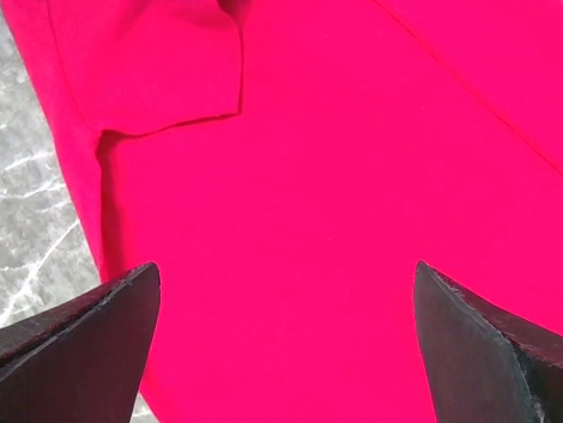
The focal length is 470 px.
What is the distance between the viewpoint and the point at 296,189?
31.8cm

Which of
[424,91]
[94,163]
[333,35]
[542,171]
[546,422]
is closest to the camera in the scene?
[546,422]

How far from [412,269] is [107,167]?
232 millimetres

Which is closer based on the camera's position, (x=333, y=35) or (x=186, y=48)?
(x=333, y=35)

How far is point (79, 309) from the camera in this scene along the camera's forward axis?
10.5cm

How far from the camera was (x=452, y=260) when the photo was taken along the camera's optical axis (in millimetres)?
286

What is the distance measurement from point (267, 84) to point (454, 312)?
260mm

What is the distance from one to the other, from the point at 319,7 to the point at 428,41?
0.082 m

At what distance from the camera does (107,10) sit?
37.9 centimetres

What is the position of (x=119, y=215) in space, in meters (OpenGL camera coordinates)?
(-0.118, -0.003, -0.346)

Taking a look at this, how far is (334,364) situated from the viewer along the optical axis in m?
0.292

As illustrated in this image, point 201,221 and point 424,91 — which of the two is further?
point 201,221

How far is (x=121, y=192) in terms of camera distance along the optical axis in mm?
349

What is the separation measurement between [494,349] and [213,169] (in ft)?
0.888

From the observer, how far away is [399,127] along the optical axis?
1.010 ft

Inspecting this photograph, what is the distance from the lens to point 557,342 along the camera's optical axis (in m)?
0.085

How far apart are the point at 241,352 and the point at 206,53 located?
8.47 inches

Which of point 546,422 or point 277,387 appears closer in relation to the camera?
point 546,422

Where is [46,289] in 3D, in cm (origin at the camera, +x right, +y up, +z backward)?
(-17.5, -5.8, -35.5)

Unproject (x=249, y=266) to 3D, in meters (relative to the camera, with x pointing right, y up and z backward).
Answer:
(-0.021, -0.037, -0.317)

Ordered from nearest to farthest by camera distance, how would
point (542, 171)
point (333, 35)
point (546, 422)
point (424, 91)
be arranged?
point (546, 422)
point (542, 171)
point (424, 91)
point (333, 35)

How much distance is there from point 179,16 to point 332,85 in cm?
13.4

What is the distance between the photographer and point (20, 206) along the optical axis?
37.3 centimetres
